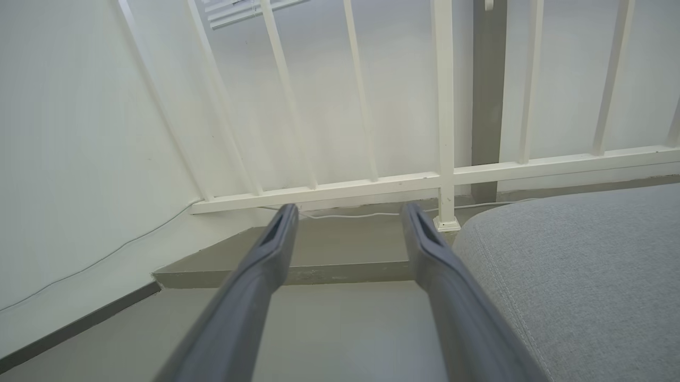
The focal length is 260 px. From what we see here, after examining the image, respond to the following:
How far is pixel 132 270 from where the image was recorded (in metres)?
0.839

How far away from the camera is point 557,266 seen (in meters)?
0.276

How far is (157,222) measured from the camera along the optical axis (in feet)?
2.780

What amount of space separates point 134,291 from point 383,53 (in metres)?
1.140

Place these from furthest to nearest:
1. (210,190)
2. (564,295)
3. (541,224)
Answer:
(210,190) > (541,224) > (564,295)

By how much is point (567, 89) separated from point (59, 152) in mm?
1365

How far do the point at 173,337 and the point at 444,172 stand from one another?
883mm

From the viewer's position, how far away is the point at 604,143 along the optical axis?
1.990 ft

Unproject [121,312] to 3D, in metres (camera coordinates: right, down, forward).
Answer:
(-0.728, 0.406, 0.836)

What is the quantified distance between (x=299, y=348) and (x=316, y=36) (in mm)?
885

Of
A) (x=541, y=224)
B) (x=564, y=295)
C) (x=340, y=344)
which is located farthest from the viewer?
(x=340, y=344)

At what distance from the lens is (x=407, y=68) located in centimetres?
81.6

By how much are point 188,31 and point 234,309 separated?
963 mm

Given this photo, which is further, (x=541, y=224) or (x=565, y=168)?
(x=565, y=168)

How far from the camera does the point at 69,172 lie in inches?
26.88

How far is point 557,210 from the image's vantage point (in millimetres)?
352

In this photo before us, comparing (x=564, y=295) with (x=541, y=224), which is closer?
(x=564, y=295)

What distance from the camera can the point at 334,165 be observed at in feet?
3.290

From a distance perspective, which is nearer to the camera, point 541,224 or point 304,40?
point 541,224

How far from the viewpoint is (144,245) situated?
0.841 metres

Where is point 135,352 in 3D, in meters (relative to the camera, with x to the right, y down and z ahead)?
(-0.561, 0.445, 0.684)

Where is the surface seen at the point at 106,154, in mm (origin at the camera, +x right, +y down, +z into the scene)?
(-672, -106, 725)

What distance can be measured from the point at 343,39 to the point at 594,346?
0.868 m
